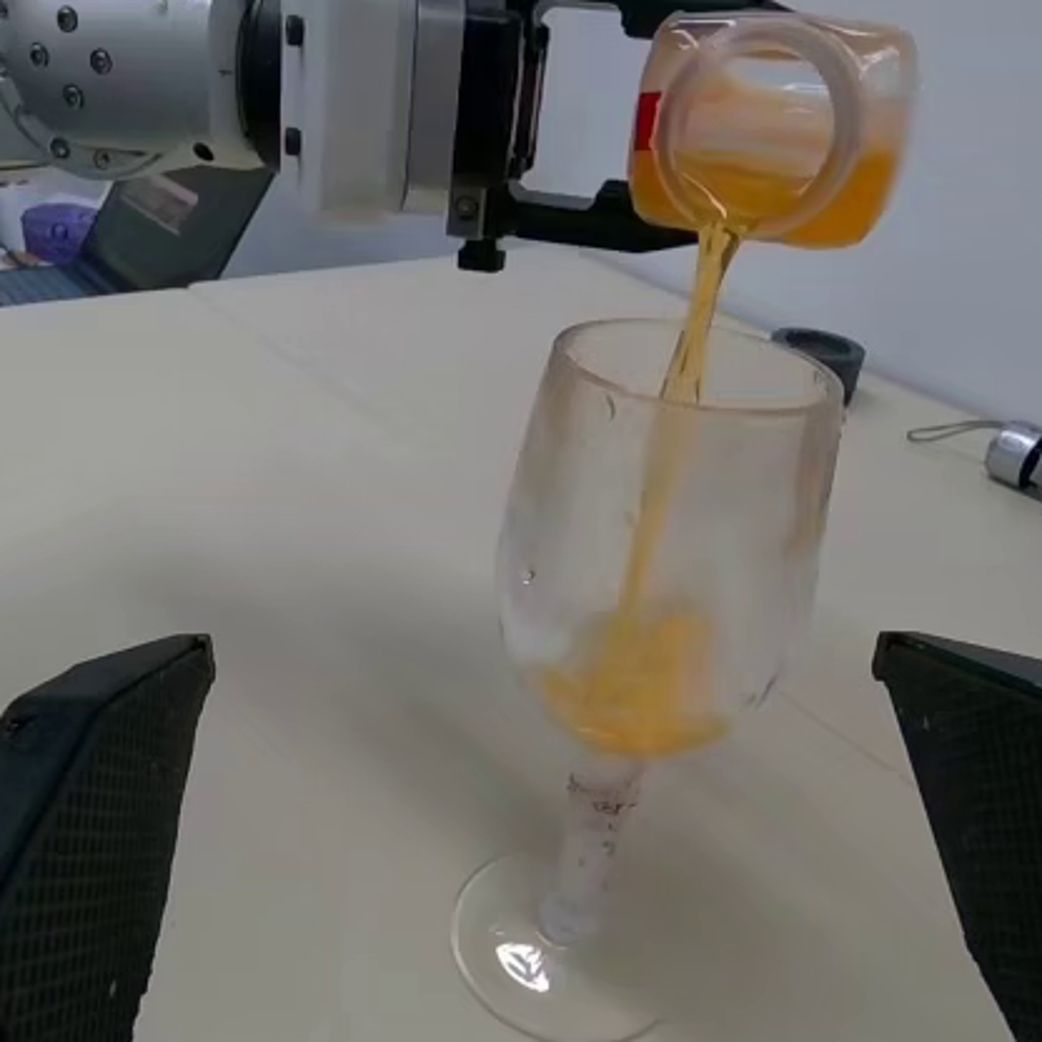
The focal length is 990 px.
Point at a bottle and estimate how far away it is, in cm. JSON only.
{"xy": [772, 113], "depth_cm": 20.4}
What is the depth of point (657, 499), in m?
0.197
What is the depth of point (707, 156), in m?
0.207
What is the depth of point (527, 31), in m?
0.219
